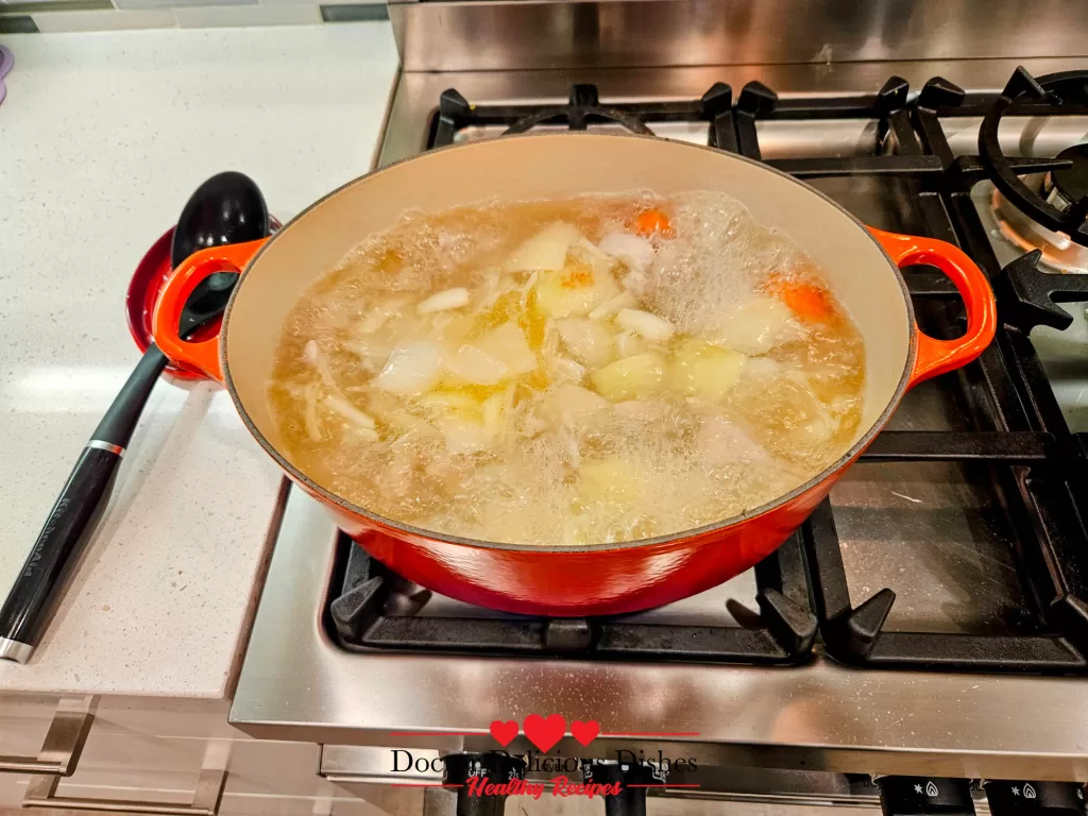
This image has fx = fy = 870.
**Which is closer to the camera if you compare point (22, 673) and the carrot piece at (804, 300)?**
Point (22, 673)

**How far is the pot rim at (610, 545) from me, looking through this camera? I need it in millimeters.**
Roughly 336 mm

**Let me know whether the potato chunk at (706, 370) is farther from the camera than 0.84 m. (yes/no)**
No

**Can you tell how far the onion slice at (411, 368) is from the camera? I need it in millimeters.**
Roughly 483 mm

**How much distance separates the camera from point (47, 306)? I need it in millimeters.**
Roughly 566 mm

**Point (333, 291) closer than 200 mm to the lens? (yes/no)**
No

